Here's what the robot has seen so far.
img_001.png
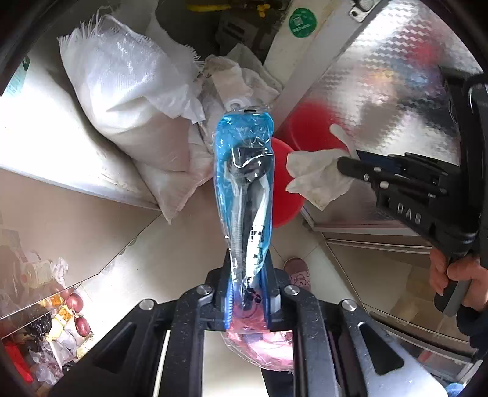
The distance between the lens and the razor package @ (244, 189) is ten centimetres.
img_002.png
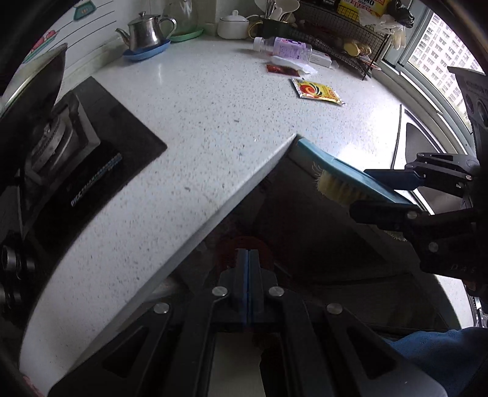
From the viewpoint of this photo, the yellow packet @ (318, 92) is twenty-eight centimetres away.
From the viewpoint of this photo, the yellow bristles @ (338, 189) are twelve centimetres away.
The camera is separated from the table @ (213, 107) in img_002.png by twenty-four centimetres.
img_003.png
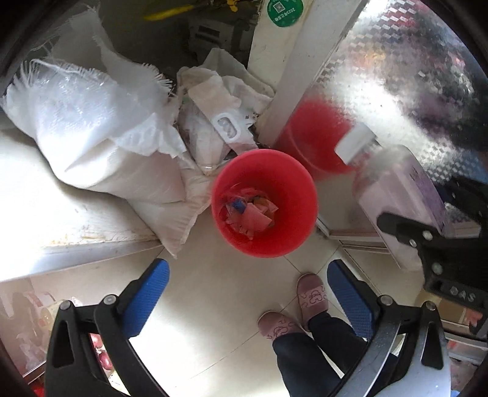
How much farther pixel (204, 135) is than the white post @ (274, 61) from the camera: sixteen centimetres.
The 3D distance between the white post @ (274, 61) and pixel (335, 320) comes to sixty-seven centimetres.
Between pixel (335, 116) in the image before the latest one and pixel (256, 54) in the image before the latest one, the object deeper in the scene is pixel (256, 54) in the image before the latest one.
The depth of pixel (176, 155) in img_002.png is twenty centimetres.
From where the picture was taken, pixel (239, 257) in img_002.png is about eleven centimetres away.
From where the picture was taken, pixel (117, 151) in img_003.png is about seventeen centimetres away.
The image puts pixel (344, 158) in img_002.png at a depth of twenty-three centimetres.
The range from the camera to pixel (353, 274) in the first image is fifty-six centimetres.
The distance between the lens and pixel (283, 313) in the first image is seven centimetres.
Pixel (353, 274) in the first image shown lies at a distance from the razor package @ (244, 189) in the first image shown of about sixty-six centimetres.
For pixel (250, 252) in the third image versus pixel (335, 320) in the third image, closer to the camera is pixel (250, 252) in the third image.
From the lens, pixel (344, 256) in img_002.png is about thirty-nine centimetres away.
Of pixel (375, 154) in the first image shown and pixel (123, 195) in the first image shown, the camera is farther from pixel (123, 195) in the first image shown.
